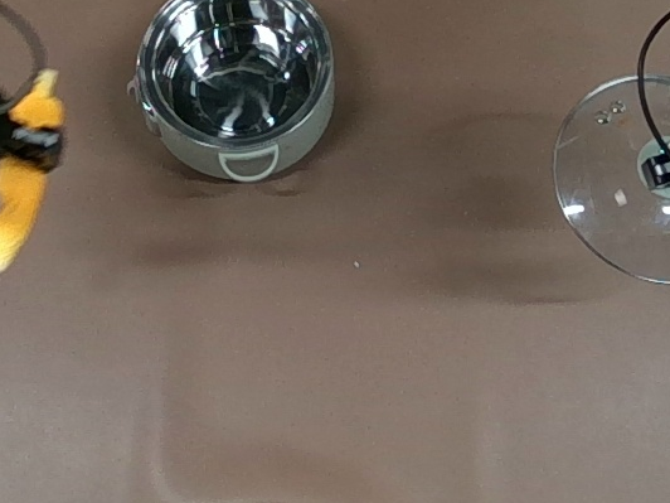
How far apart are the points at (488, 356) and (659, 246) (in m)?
0.27
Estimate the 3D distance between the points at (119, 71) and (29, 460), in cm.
51.4
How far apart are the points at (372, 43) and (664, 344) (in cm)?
54.1
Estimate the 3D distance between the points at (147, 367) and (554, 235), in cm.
54.1
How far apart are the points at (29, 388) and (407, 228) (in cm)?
51.4
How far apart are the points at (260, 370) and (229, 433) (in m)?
0.08
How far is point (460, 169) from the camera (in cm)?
110.7
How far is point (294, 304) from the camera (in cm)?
105.0
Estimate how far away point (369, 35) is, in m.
1.18
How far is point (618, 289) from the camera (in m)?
1.05
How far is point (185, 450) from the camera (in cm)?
98.6
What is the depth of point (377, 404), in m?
1.00
